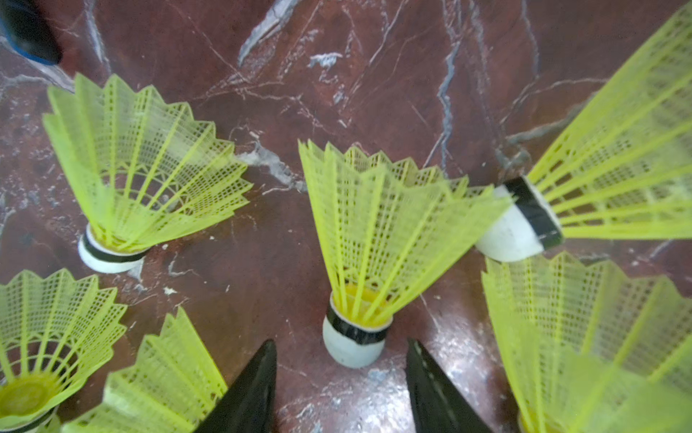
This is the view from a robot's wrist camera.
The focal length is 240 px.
(1) In the end effector frame, what up/down move lines me up with the neon yellow-green shuttlecock at 162,394?
Solution: Down: 0.5 cm.
(2) teleop check: sideways distance from claw to the neon yellow shuttlecock at 61,329?
A: right: 15.2 cm B: left: 15.2 cm
Solution: B
(3) In which direction and by how much should the end effector translate sideways to align with the neon yellow-green shuttlecock at 162,394?
A: right: 6.4 cm B: left: 6.4 cm
Solution: B
(4) How far ahead, along the approach direction, is the neon yellow shuttlecock at 61,329 from the gripper fingers?
A: 2.8 cm B: 0.9 cm C: 1.6 cm
Solution: A
